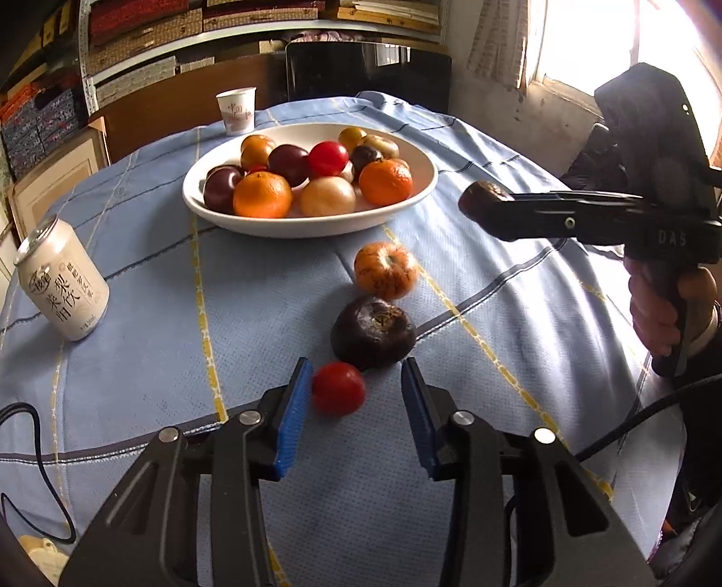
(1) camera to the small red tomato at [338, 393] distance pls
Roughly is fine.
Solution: 12cm
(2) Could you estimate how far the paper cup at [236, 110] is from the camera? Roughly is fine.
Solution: 36cm
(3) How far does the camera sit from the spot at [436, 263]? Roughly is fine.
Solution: 21cm
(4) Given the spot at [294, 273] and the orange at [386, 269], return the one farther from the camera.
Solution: the spot at [294, 273]
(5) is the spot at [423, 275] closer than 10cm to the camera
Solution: nope
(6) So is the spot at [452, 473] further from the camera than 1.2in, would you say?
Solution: yep
